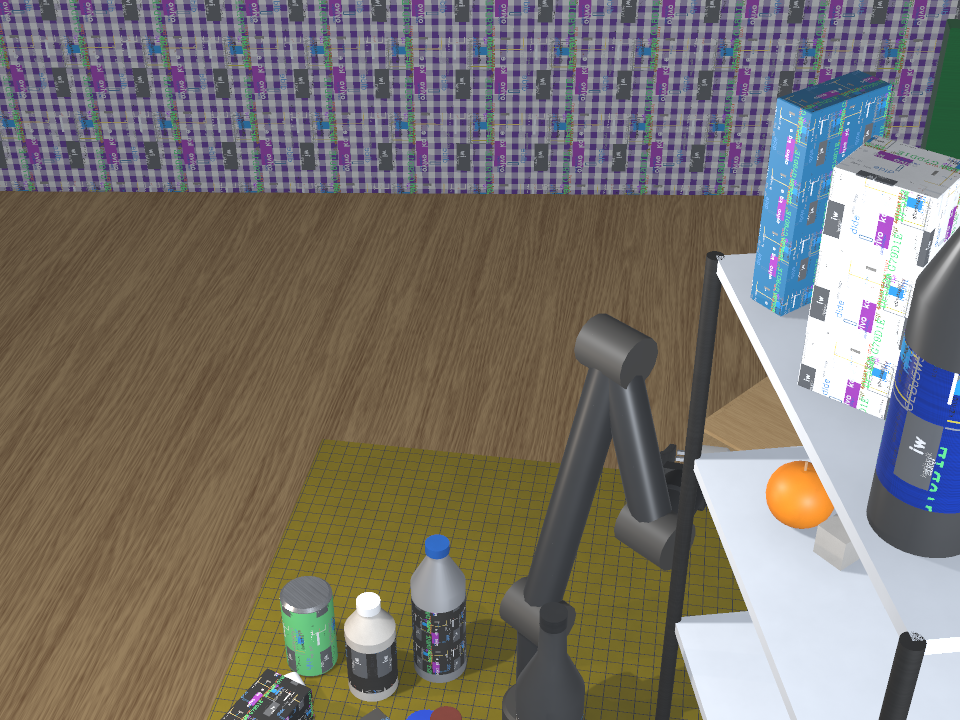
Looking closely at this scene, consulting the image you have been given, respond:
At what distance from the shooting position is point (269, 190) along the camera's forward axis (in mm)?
4644

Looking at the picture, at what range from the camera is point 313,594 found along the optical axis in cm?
170.5

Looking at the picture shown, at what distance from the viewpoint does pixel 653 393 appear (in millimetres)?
3706

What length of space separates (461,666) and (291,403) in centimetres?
200.0

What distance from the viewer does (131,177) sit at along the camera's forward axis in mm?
4622

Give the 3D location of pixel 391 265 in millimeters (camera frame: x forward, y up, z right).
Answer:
(4256, 296, -277)

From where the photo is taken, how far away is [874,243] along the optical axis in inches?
38.18

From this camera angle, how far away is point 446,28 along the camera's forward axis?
14.118 feet

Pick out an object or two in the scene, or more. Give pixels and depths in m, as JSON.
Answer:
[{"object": "box", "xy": [804, 179], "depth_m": 1.079}, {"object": "bottle", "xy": [438, 614], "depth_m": 1.674}]

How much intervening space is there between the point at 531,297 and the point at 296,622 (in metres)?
2.493

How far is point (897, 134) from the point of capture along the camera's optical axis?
14.745ft

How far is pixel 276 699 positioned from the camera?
5.340 ft

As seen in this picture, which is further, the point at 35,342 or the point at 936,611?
the point at 35,342

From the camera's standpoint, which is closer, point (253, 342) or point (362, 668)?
point (362, 668)

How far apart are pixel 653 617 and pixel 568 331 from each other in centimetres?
215.8

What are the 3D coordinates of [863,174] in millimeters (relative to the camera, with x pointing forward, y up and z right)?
(953, 130, 269)

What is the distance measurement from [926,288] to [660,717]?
2.918ft

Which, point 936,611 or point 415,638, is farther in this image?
point 415,638
